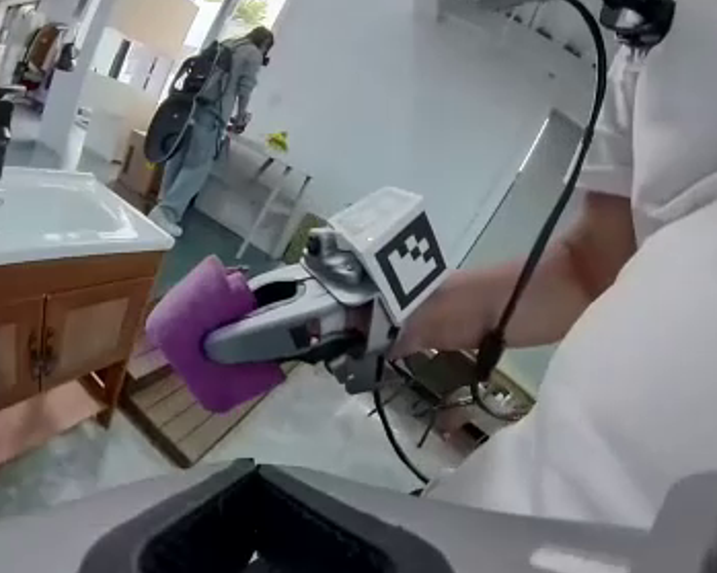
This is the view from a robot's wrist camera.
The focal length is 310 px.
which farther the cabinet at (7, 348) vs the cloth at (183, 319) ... cabinet
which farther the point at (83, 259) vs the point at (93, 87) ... point at (93, 87)
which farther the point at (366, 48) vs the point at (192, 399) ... point at (366, 48)
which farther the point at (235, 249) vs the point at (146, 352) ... point at (235, 249)
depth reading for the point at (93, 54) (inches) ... 74
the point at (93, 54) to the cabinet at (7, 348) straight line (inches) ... 132
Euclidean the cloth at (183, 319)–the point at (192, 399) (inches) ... 47
